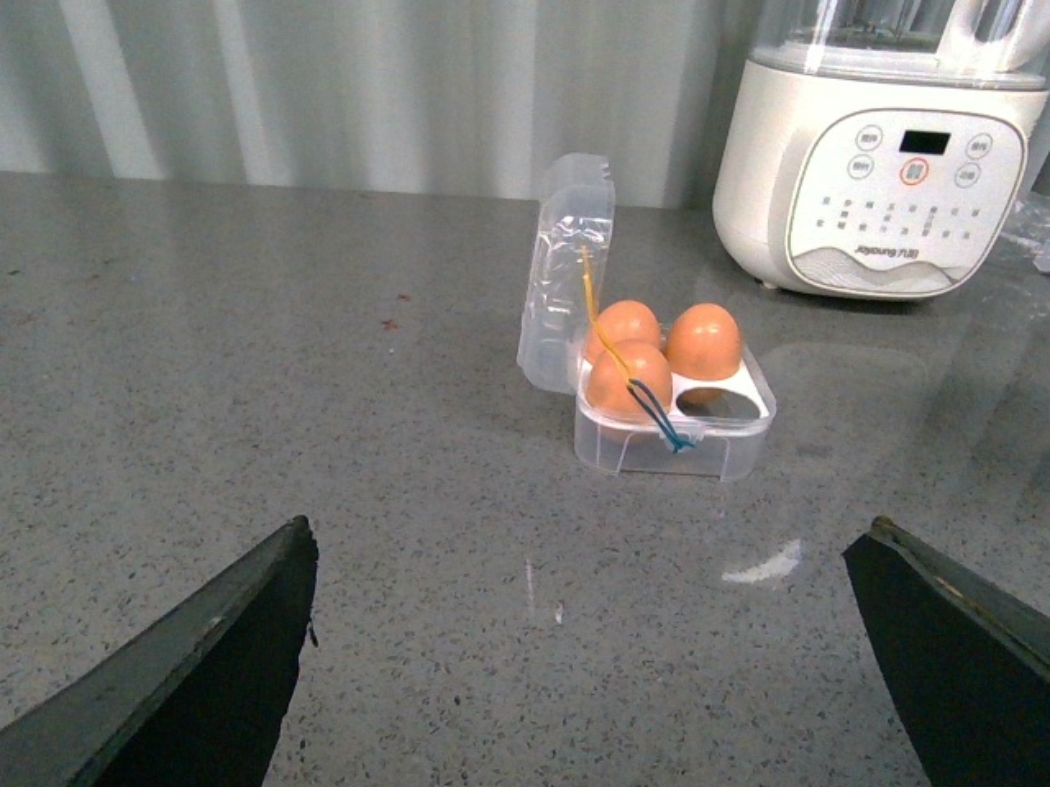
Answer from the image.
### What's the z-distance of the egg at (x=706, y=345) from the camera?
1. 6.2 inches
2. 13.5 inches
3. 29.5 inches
2.

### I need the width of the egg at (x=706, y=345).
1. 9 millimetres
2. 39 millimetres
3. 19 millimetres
2.

